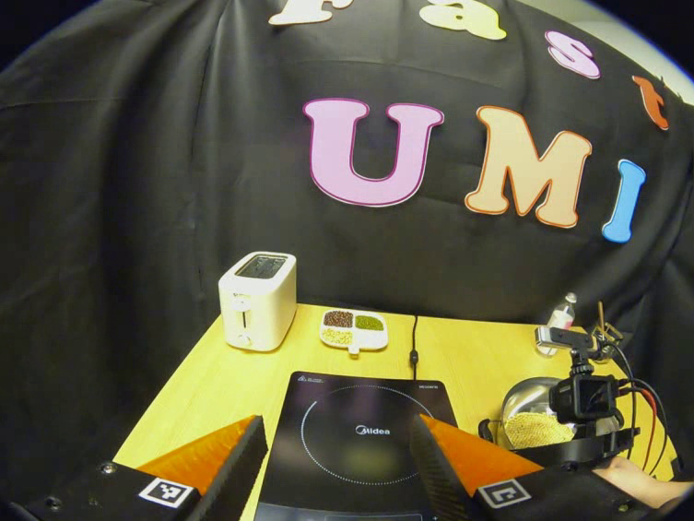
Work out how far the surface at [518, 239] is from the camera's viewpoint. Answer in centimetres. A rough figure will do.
64 cm.

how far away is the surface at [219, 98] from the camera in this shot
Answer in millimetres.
600 mm.

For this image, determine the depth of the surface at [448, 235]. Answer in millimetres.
662 mm.

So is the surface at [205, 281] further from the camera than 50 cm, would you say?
Yep.

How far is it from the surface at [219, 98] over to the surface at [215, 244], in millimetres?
450 mm.

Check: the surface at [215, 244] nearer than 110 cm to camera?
Yep.

